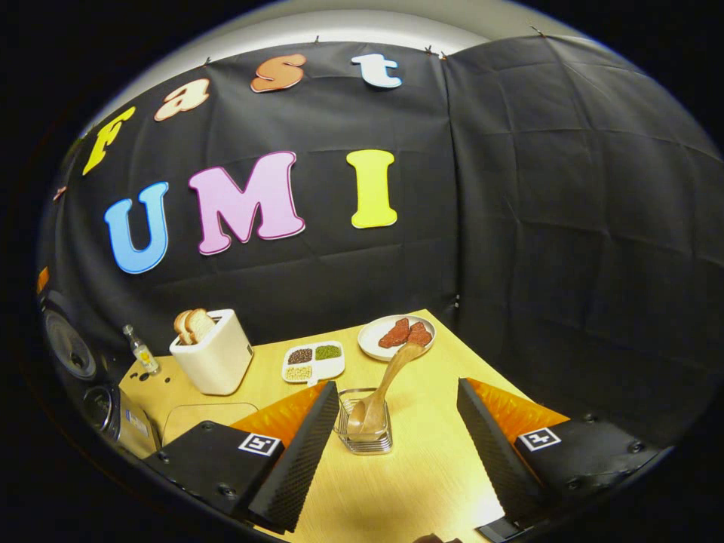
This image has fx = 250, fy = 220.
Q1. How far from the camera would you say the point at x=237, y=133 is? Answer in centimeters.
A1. approx. 59.2 cm

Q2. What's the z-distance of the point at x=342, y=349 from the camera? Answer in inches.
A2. approx. 23.6 in

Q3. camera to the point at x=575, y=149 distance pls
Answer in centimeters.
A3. approx. 44.9 cm

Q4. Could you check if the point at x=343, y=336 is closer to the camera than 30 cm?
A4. no

